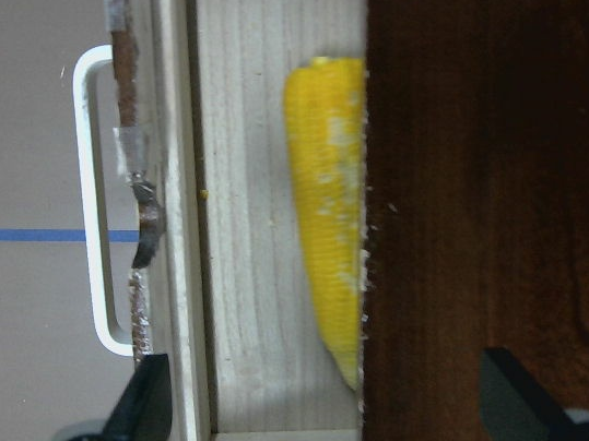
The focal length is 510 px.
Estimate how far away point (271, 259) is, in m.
0.297
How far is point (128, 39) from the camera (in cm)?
21.8
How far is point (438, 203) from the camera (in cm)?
20.6
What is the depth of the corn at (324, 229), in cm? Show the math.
True span: about 16.0 cm
Edge pixels: (324, 58), (324, 341)
Span in the image = 341 - 58 = 283 px
Depth = focal length * true span / span in the image = 510 * 16.0 / 283 = 28.8 cm
